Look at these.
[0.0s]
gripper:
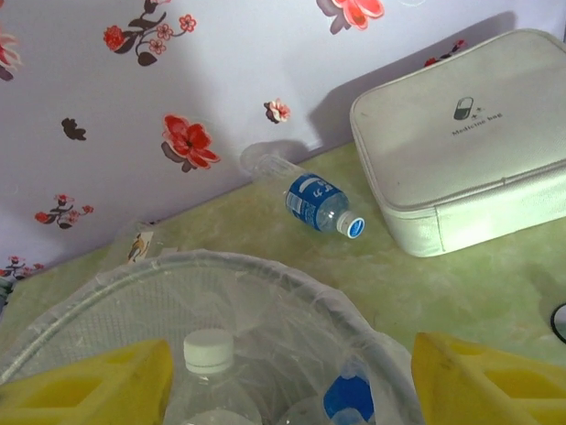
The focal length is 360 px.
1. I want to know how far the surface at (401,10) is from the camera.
46.9 cm.
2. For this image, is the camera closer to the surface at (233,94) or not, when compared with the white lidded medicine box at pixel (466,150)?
no
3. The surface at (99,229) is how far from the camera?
Roughly 72.5 cm from the viewpoint.
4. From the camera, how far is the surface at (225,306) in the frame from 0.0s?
Around 20.6 cm.
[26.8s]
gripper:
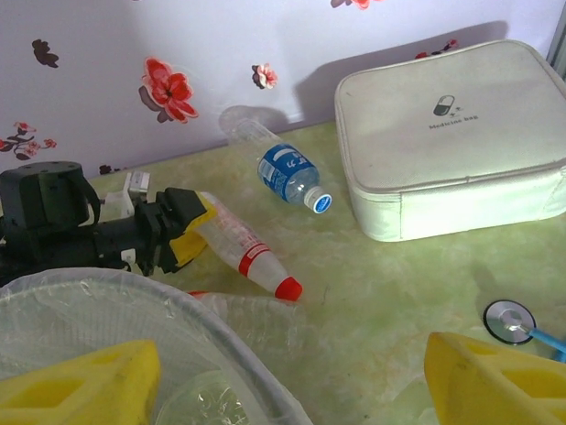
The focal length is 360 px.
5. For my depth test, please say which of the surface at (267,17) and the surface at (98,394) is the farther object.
That would be the surface at (267,17).
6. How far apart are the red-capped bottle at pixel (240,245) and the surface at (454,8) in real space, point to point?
About 43.0 cm apart.
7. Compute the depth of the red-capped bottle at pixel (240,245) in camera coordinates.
Approximately 43.9 cm.
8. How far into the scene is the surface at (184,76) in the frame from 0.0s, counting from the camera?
Its depth is about 50.9 cm.
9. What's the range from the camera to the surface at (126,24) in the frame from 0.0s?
About 45.2 cm.
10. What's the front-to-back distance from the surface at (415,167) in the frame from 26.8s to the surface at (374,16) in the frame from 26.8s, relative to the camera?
Around 10.4 cm, I think.
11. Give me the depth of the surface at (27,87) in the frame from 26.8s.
The depth is 55.5 cm.
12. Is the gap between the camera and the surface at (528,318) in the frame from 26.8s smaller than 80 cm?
yes
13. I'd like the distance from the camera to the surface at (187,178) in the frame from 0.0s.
About 64.9 cm from the camera.
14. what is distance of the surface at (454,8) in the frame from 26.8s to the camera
The depth is 48.2 cm.
